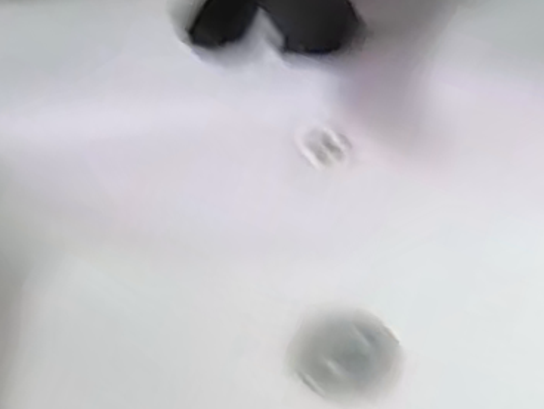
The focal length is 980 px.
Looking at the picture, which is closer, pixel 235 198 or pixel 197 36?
pixel 197 36

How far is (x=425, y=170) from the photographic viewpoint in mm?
615

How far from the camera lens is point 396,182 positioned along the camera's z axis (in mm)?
616

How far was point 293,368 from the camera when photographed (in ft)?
1.997

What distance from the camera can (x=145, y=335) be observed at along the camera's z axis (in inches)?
23.98

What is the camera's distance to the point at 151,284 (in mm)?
613

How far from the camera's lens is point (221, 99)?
618 millimetres

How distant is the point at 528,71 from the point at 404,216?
0.122 metres

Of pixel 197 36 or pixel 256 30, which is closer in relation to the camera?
pixel 197 36

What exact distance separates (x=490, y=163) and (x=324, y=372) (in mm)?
166

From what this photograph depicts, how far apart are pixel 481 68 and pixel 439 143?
2.19 inches

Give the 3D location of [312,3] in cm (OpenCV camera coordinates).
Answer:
(2.5, -12.4, 59.9)

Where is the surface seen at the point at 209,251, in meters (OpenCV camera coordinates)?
(-0.039, 0.029, 0.615)

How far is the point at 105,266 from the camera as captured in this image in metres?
0.614

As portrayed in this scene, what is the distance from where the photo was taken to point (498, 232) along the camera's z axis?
1.980 feet

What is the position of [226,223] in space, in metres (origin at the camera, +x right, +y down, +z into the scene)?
(-0.028, 0.012, 0.617)

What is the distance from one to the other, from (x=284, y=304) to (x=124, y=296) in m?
0.098

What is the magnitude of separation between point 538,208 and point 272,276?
171 mm

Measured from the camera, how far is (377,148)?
2.030 ft

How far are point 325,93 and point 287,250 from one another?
0.102m

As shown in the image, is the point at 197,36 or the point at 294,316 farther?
the point at 294,316
